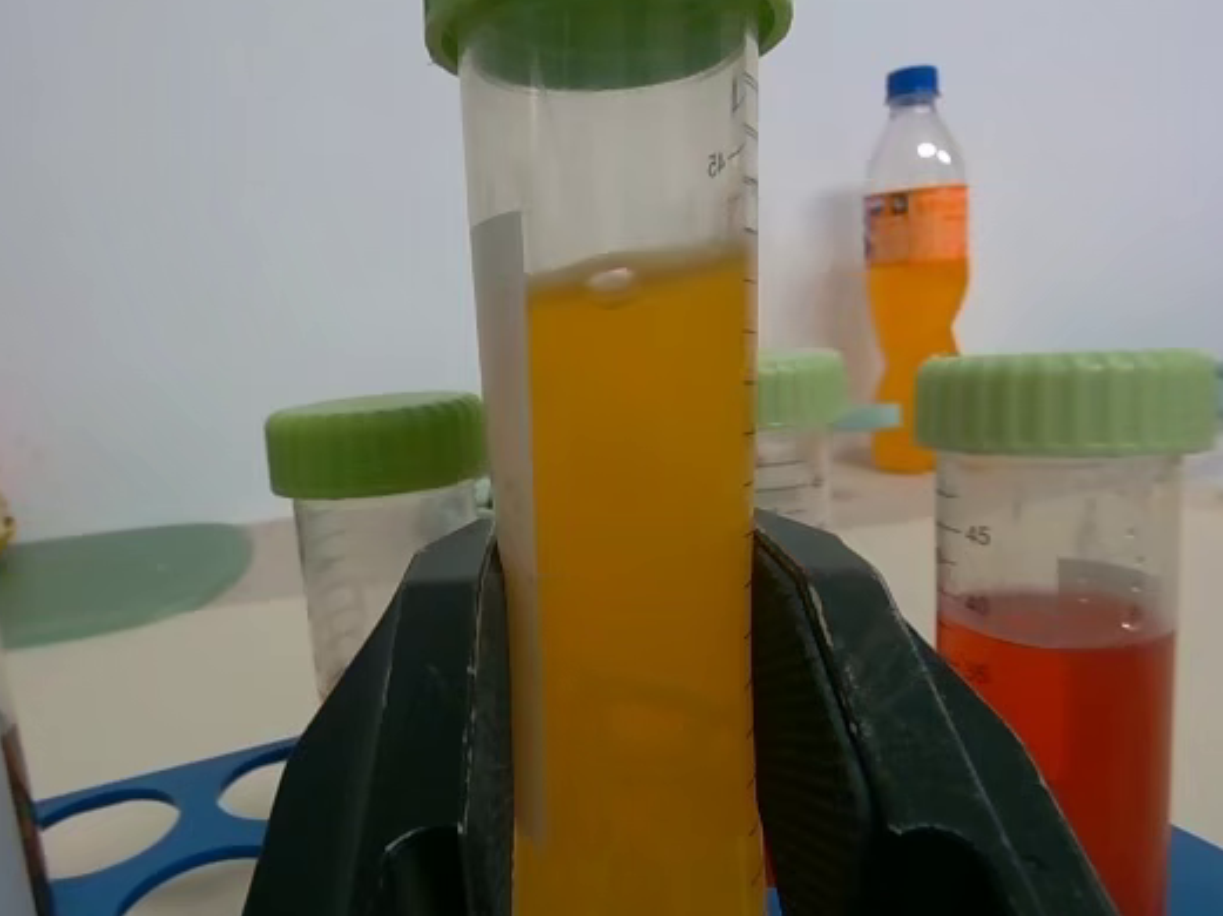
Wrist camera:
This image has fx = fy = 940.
**Question:** Relative to the orange bottle at (916, 177), does the green cap at (1104, 402) belong to the background or the foreground of the shot?
**Answer:** the foreground

**Question:** A horizontal line sweeps down the photo from the top edge. Which of the green cap at (1104, 402) or the orange bottle at (916, 177) does it touch first?
**Answer:** the orange bottle

**Question:** If detections are sorted by top-left-origin y in descending order, which comes first, the green cap at (1104, 402) or the orange bottle at (916, 177)?
**Answer:** the green cap

**Question:** If a function returns true when its first argument is nearer the camera, does `check(the orange bottle at (916, 177), the green cap at (1104, 402))` return true?
**Answer:** no

